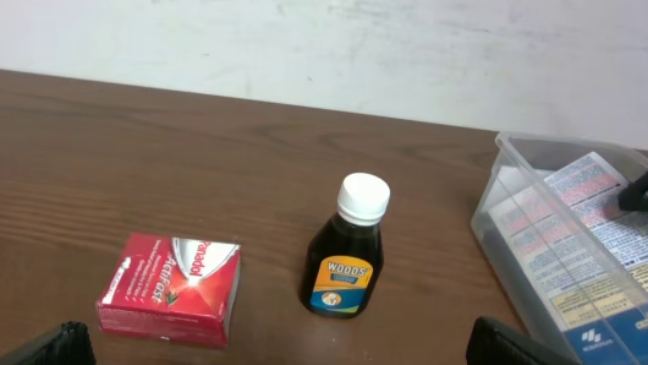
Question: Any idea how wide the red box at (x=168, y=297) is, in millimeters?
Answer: Approximately 83 mm.

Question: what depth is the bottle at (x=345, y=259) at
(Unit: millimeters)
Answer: Approximately 262 mm.

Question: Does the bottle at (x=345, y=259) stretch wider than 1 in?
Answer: Yes.

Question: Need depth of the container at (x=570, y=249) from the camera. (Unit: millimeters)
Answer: Approximately 273 mm.

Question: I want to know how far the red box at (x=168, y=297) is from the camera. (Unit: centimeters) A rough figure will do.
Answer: Approximately 26 cm.

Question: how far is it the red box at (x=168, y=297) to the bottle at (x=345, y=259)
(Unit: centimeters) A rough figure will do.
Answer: Approximately 12 cm.

